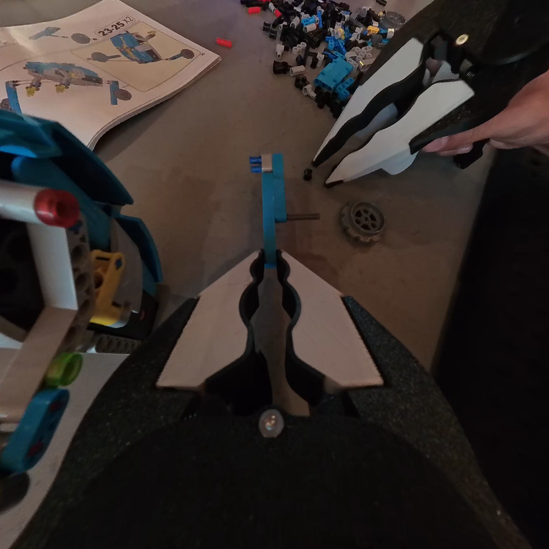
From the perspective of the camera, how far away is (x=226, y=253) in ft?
0.56

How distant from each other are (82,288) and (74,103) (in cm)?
19.7

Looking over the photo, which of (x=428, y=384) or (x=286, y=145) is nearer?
(x=428, y=384)

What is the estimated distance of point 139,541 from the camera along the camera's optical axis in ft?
0.12

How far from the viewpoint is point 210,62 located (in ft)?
0.76

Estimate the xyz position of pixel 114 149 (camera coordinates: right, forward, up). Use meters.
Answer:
(-0.126, 0.182, 0.099)

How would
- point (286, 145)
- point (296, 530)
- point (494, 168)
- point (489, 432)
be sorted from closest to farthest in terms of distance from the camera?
point (296, 530) < point (489, 432) < point (286, 145) < point (494, 168)

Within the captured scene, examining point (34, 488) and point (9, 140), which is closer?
point (9, 140)

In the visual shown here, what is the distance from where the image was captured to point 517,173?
0.780 feet

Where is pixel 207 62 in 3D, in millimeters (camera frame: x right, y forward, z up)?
(-67, 231, 212)

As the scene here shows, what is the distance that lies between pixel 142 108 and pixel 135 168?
0.181ft

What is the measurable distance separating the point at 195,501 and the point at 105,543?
1.4cm

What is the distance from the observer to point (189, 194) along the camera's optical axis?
181 mm

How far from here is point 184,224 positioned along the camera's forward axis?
0.563 ft

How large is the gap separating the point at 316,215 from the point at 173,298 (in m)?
0.13

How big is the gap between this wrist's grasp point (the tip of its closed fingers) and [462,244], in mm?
186

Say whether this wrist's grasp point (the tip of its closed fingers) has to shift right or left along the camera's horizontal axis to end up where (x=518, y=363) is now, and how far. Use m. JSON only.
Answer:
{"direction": "right", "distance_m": 0.167}

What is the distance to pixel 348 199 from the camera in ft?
0.68

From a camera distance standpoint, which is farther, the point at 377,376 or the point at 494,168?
the point at 494,168

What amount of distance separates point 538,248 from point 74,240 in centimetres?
31.4

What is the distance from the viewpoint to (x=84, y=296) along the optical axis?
65 millimetres

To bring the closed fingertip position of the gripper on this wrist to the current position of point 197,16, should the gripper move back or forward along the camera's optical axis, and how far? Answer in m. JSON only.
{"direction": "forward", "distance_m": 0.106}

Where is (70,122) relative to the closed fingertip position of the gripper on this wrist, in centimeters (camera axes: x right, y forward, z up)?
(-14.8, 1.5, 9.6)

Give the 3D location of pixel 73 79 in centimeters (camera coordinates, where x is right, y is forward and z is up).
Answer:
(-15.9, 18.2, 15.4)

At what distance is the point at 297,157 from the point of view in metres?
0.21

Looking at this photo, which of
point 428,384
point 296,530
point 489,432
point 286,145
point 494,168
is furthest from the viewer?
point 494,168

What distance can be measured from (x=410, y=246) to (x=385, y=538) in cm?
20.5
